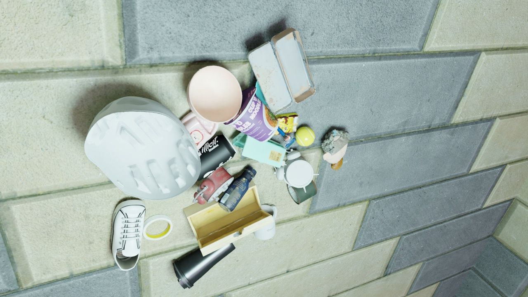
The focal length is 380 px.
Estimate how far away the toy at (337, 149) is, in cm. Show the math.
Opposite edges: (343, 130), (332, 169)
True size across the view: about 14.2 cm
Size in pixels = sqrt((343 - 332)^2 + (169 - 130)^2) = 41 px
Depth = focal length * true size / size in pixels = 380 * 14.2 / 41 = 131.6 cm
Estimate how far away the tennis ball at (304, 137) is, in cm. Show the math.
Opposite edges: (305, 126), (305, 146)
True size across the view: about 6.7 cm
Size in pixels = 146 - 126 = 20 px
Depth = focal length * true size / size in pixels = 380 * 6.7 / 20 = 127.3 cm
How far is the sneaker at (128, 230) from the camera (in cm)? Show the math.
Opposite edges: (131, 199), (122, 270)
True size across the view: about 21.3 cm
Size in pixels = sqrt((131 - 122)^2 + (270 - 199)^2) = 72 px
Depth = focal length * true size / size in pixels = 380 * 21.3 / 72 = 112.4 cm
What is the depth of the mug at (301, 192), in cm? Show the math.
Opposite edges: (288, 193), (317, 189)
True size across the view: about 10.4 cm
Size in pixels = sqrt((317 - 288)^2 + (193 - 189)^2) = 29 px
Depth = focal length * true size / size in pixels = 380 * 10.4 / 29 = 136.3 cm
